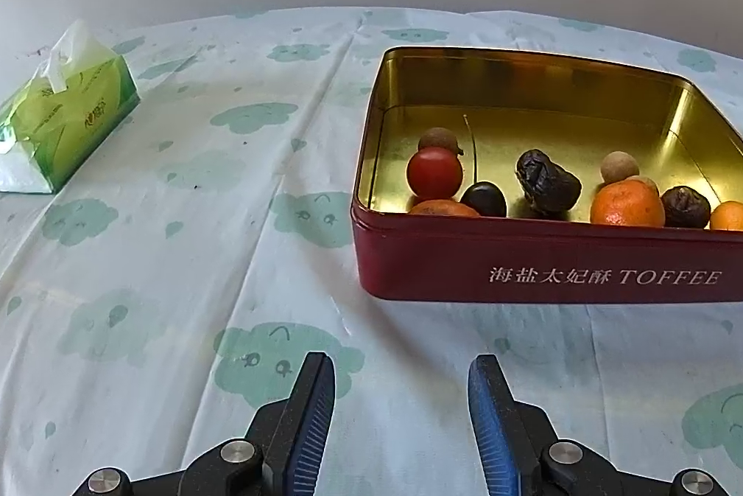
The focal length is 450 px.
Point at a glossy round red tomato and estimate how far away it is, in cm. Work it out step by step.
Pixel: (434, 169)
Opposite edges: (406, 173), (462, 173)
Apparent size = 462 − 406 = 56 px
Actual size ≈ 3.0 cm
Depth = focal length × actual size ÷ apparent size = 450 × 3.0 ÷ 56 = 24.1 cm
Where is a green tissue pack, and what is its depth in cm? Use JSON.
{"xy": [79, 96], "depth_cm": 28.6}
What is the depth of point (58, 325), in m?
0.195
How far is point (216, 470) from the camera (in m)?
0.069
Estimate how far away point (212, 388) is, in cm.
17.7
